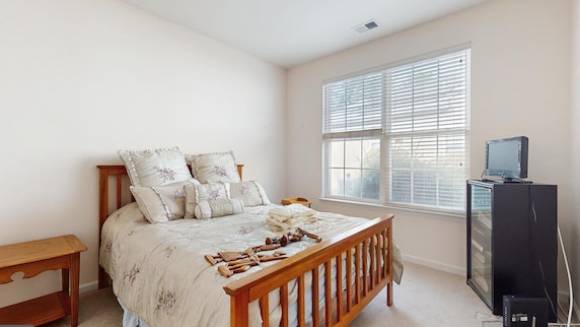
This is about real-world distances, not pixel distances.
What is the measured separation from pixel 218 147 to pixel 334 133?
1559 mm

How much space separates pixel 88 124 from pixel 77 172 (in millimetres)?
422

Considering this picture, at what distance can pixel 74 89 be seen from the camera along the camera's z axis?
2329 millimetres

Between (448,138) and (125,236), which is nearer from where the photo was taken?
(125,236)

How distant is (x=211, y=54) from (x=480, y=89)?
2.95 m

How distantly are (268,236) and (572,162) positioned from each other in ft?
7.96

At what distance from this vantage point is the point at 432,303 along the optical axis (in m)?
2.14

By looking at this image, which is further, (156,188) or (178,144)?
(178,144)

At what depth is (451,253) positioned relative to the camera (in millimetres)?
2698

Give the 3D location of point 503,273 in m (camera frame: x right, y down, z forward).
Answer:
(1.54, 0.79, 1.89)

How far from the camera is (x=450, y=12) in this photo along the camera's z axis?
2618 mm

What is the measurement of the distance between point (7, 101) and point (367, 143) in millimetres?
3372

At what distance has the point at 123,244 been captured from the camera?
195 centimetres

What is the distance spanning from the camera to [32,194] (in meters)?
2.16

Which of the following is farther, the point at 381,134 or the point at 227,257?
the point at 381,134

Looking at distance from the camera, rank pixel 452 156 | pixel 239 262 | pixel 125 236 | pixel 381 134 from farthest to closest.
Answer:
pixel 381 134, pixel 452 156, pixel 125 236, pixel 239 262

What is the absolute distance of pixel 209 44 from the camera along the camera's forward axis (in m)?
3.27

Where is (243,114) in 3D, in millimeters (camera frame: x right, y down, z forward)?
(-619, -669, 3664)

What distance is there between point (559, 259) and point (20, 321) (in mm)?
3916

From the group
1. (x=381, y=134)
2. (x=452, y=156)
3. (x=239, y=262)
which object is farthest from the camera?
(x=381, y=134)

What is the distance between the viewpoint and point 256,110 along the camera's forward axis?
3.82 metres

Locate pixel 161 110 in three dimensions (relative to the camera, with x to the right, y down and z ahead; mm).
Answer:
(-1343, -562, 2871)

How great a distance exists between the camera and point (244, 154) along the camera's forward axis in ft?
12.1
